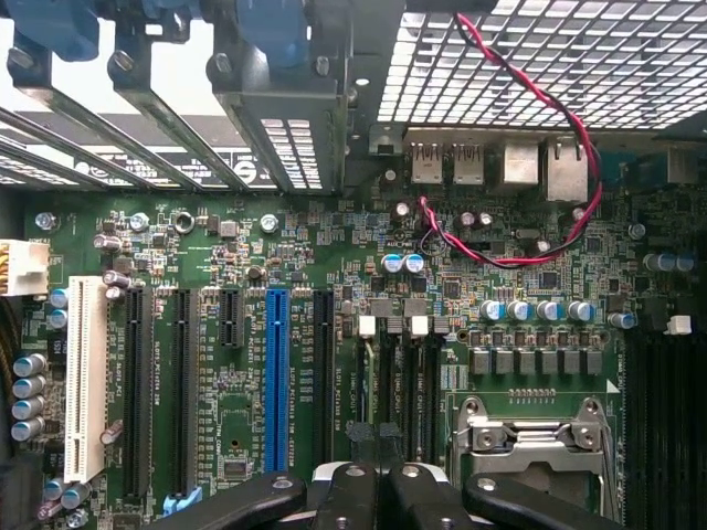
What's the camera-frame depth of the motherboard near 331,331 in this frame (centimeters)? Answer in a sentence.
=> In this image, the depth of the motherboard near 331,331 is roughly 19.2 centimeters.
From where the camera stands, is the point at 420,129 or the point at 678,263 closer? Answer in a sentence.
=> Between the point at 420,129 and the point at 678,263, the one that comes first in depth is the point at 420,129.
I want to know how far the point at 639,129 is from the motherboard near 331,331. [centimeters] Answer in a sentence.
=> The real-world distance between the point at 639,129 and the motherboard near 331,331 is approximately 14.7 centimeters.
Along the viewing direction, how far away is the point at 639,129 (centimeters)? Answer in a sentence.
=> In camera coordinates, the point at 639,129 has a depth of 16.6 centimeters.
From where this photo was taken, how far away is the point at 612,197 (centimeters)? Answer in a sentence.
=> The picture puts the point at 612,197 at a depth of 20.3 centimeters.
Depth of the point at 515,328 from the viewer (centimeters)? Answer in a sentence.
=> The distance from the camera to the point at 515,328 is 20.0 centimeters.
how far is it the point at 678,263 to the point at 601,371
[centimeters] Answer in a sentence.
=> The distance of the point at 678,263 from the point at 601,371 is about 6.0 centimeters.
